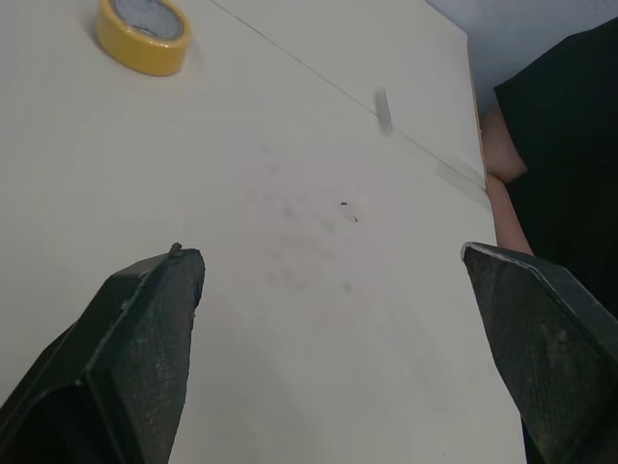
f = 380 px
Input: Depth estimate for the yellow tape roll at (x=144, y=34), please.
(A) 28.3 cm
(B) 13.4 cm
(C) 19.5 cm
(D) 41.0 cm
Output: C
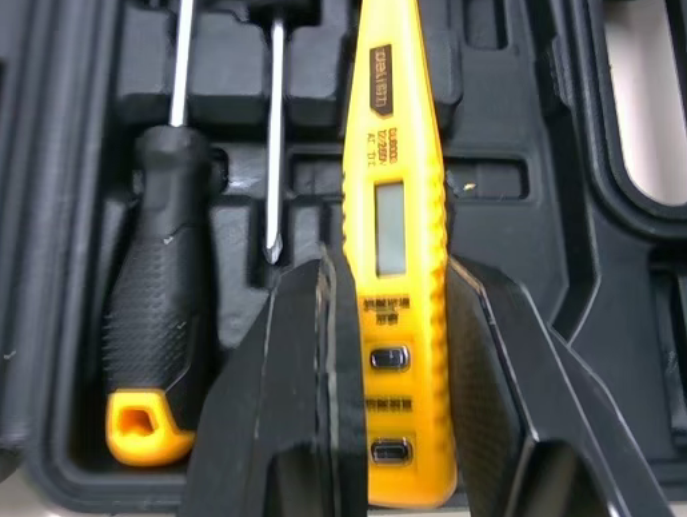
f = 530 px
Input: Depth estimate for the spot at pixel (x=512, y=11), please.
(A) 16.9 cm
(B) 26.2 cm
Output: A
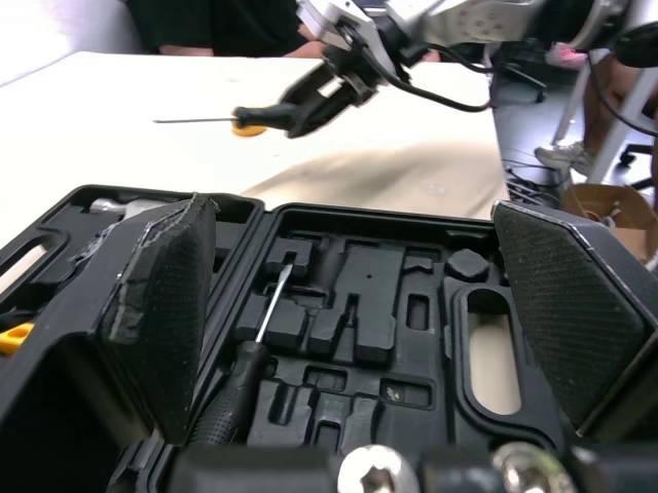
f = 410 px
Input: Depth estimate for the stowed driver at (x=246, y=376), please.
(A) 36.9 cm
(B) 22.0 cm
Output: B
